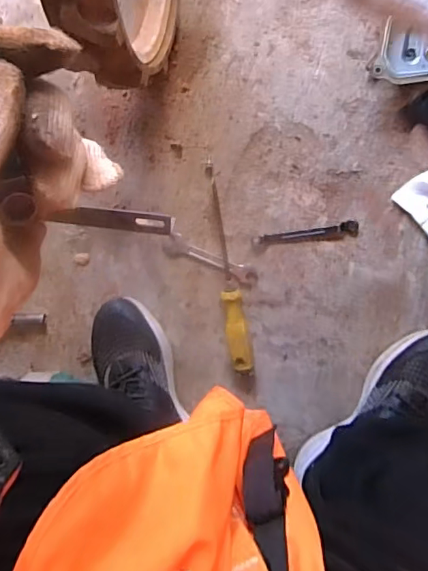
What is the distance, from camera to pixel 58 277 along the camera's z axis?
0.752 m

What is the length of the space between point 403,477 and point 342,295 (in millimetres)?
272

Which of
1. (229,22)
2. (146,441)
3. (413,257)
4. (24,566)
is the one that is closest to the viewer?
(24,566)

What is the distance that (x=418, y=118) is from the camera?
0.363 metres

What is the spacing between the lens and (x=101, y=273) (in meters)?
0.746

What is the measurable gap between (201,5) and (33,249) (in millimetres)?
548

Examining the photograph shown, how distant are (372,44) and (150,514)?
61.9cm

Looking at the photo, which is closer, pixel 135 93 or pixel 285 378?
pixel 135 93

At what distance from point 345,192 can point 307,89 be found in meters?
0.159

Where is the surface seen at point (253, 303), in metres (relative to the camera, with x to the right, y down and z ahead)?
(0.055, 0.019, 0.732)

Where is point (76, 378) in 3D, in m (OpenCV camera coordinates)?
(-0.212, 0.132, 0.781)

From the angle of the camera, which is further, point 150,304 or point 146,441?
point 150,304

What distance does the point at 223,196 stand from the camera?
70.4 cm

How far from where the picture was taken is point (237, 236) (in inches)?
28.11

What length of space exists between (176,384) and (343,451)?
0.828 feet

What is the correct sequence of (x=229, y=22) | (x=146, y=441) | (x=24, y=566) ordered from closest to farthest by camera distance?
(x=24, y=566)
(x=146, y=441)
(x=229, y=22)

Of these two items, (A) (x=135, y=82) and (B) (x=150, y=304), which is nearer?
(A) (x=135, y=82)

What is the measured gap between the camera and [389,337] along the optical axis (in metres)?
0.738

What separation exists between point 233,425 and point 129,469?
0.357 ft

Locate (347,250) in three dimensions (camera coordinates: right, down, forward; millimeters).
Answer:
(190, -56, 714)

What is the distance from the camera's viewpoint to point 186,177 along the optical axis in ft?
2.305

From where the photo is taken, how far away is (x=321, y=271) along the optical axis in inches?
28.40

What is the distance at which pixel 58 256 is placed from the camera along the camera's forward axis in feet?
2.437
